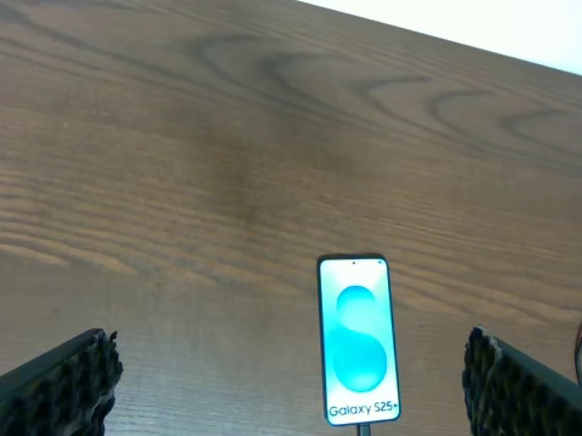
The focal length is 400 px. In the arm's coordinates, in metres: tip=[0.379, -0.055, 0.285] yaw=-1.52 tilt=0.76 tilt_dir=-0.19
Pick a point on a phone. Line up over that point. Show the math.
Phone: pixel (360, 380)
Going straight down, the gripper lands at: (223, 337)
Gap right in the picture ≈ 0.132 m
Gap up in the picture ≈ -0.038 m
Picture right, in the arm's axes = (cos(yaw), sin(yaw)) = (cos(-1.52), sin(-1.52)) = (0.051, -0.999)
Picture up, in the arm's axes = (-sin(yaw), cos(yaw)) = (0.999, 0.051)
Move = gap right × picture right + gap up × picture up = 0.132 × (0.051, -0.999) + (-0.038) × (0.999, 0.051) = (-0.031, -0.134) m
Target = tip + move = (0.379, -0.055) + (-0.031, -0.134) = (0.348, -0.189) m
Length of the move = √((-0.031)² + (-0.134)²) = 0.138 m
Lined up to begin with (within 0.02 m)? 0.138 ≥ 0.02, so no
